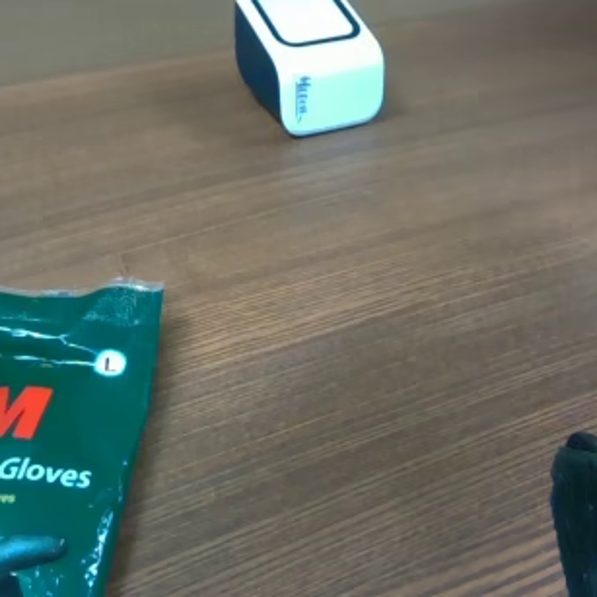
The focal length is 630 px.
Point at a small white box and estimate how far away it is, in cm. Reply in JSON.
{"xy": [310, 53], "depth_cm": 46.1}
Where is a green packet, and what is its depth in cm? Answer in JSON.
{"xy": [2, 386], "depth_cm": 28.0}
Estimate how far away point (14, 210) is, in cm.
41.5
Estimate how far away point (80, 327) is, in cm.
30.2
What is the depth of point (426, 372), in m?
0.302
